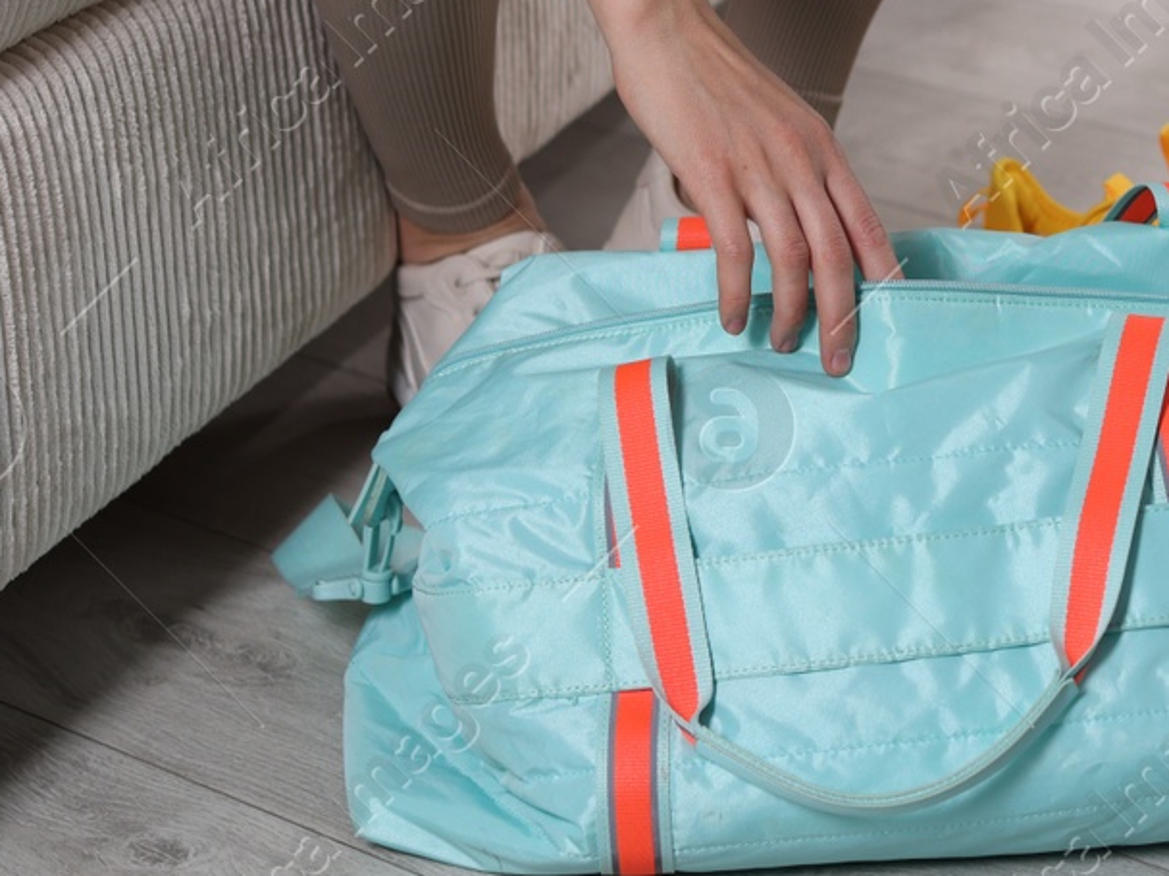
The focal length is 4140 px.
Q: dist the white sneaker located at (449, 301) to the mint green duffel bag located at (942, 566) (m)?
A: About 0.37 metres apart.
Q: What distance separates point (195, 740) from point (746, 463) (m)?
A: 0.30 metres
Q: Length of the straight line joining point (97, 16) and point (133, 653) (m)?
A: That's roughly 0.28 metres.
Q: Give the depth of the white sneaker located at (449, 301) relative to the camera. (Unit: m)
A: 1.90 metres from the camera.
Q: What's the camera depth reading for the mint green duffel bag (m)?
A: 1.63 metres from the camera.
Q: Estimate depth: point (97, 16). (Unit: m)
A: I'd estimate 1.77 metres.
